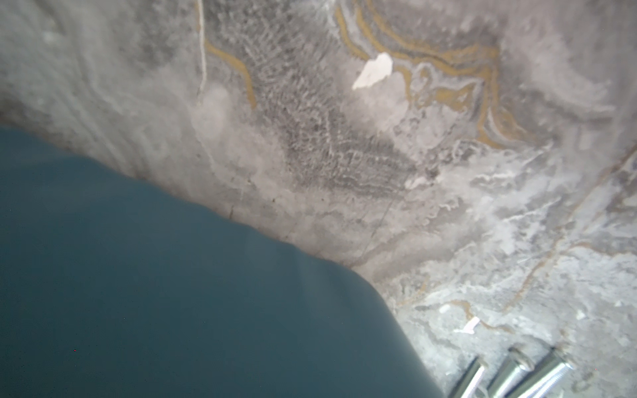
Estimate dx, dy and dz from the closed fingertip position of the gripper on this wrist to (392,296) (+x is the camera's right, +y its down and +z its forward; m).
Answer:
(0.037, -0.010, 0.004)

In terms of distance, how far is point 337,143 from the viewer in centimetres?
7.4

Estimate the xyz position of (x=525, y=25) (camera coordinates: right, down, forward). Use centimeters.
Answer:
(6.5, -4.8, 6.7)

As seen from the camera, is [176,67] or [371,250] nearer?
[176,67]

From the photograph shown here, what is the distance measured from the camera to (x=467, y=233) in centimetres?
9.1

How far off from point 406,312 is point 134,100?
0.128 metres

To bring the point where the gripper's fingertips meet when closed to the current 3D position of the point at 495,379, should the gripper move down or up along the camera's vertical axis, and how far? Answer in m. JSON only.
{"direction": "down", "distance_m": 0.044}

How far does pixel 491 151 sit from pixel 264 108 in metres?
0.080

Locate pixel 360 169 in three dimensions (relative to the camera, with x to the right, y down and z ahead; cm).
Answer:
(1.8, -0.9, 7.8)

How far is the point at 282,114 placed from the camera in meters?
0.070

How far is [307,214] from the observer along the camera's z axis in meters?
0.082

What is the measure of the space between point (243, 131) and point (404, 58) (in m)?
0.053

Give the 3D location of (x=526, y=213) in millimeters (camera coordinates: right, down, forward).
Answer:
(88, 6, 90)

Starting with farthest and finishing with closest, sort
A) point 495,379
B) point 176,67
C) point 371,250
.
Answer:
point 495,379, point 371,250, point 176,67

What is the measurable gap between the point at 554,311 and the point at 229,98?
0.173 metres

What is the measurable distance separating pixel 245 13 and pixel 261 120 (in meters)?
0.026

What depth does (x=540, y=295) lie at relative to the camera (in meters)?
0.106

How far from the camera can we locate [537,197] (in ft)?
0.287

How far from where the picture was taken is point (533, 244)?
0.313 feet

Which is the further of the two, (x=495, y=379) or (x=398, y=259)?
(x=495, y=379)

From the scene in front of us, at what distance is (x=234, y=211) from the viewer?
0.080 metres

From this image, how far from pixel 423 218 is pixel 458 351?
0.262ft

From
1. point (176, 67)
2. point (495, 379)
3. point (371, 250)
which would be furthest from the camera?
point (495, 379)

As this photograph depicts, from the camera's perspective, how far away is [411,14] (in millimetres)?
64

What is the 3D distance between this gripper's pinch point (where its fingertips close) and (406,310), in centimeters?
4.5

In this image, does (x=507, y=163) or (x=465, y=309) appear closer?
(x=507, y=163)

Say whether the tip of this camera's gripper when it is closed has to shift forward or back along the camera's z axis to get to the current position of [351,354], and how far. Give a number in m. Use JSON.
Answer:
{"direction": "back", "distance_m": 0.041}
